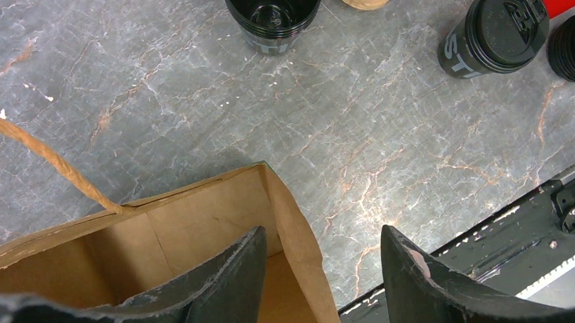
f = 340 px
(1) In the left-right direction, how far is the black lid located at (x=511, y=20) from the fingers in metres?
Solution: 0.195 m to the right
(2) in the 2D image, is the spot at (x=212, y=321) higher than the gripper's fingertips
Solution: no
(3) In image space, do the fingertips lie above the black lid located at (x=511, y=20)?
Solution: no
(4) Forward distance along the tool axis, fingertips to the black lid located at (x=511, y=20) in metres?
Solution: 0.274 m
